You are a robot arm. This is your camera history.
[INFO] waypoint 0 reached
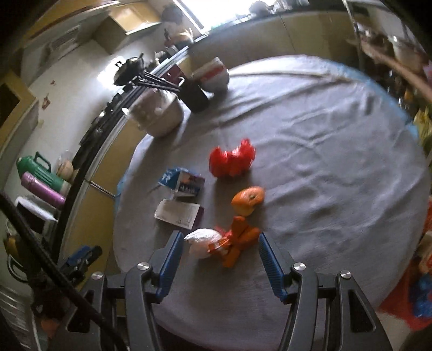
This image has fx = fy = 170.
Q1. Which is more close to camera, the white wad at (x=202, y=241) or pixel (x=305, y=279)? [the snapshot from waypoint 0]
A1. pixel (x=305, y=279)

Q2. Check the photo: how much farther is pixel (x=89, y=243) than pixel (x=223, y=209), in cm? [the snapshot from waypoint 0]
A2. approximately 21.2 cm

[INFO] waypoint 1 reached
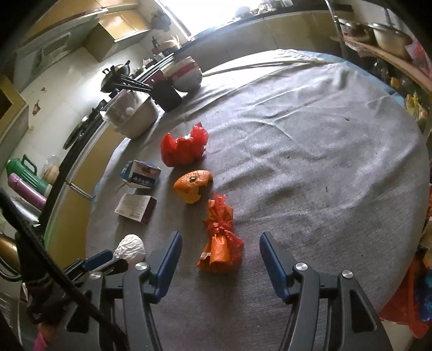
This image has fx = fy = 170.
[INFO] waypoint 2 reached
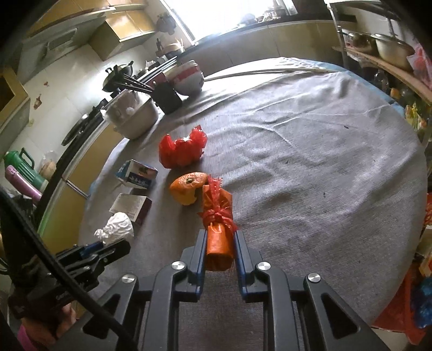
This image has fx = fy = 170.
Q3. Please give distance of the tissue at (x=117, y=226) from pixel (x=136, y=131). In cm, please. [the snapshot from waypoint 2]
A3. approximately 42.2 cm

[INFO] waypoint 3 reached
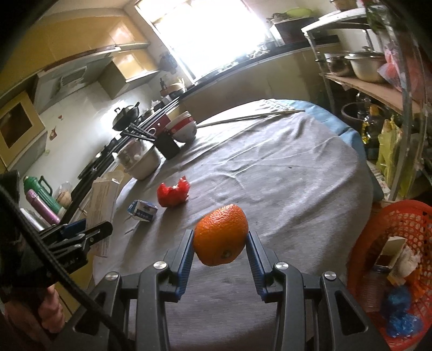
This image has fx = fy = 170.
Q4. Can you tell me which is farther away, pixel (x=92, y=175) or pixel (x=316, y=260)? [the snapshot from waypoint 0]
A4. pixel (x=92, y=175)

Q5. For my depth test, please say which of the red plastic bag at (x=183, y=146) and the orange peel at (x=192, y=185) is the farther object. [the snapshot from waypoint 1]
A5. the red plastic bag

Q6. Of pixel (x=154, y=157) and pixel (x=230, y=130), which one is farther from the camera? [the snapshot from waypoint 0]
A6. pixel (x=154, y=157)

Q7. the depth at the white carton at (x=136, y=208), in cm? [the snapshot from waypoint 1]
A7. approximately 25.6 cm

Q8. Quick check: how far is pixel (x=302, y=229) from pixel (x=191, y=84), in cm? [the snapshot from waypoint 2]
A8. approximately 52.3 cm

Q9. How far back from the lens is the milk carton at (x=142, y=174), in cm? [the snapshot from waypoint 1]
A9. approximately 26.4 cm

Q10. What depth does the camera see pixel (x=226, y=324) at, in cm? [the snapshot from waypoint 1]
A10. approximately 12.0 cm

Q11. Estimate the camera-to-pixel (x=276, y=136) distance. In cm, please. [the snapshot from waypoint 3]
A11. approximately 36.1 cm

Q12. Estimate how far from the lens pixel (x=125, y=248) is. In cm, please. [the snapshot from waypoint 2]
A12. approximately 16.5 cm

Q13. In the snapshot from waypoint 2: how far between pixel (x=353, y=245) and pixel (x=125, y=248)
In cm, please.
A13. approximately 23.5 cm

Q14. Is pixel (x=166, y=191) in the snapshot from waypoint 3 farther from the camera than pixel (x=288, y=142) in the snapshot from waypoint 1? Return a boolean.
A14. true

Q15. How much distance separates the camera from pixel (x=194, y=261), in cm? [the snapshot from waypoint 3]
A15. approximately 23.7 cm

